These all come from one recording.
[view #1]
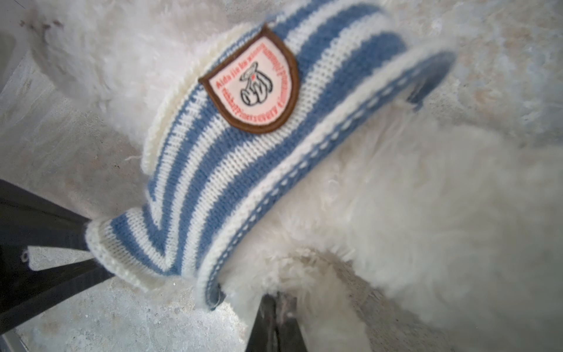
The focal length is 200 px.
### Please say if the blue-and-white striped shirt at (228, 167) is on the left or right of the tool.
left

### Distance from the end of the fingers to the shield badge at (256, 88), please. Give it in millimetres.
87 millimetres

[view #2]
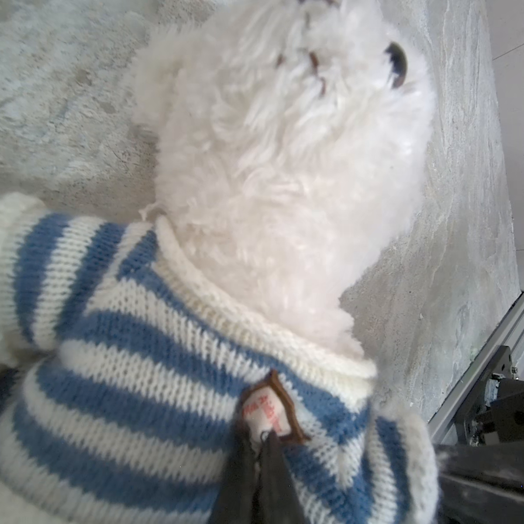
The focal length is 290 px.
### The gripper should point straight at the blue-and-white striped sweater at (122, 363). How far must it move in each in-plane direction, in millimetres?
33 millimetres to the left, 36 millimetres up

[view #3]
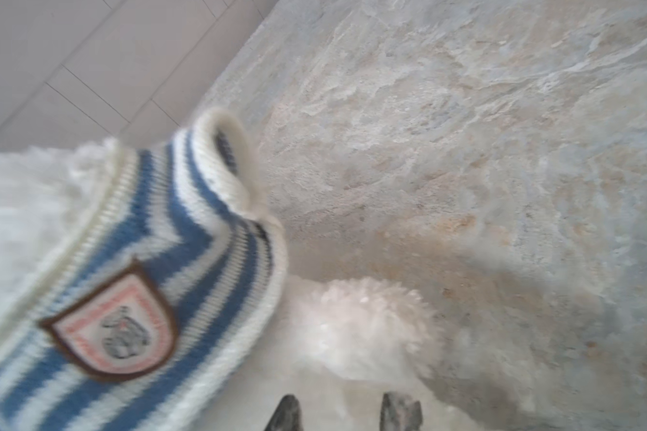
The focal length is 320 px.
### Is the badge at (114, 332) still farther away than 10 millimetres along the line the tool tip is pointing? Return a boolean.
true

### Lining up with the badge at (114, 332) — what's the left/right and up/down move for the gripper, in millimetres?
75 millimetres to the left, 7 millimetres up

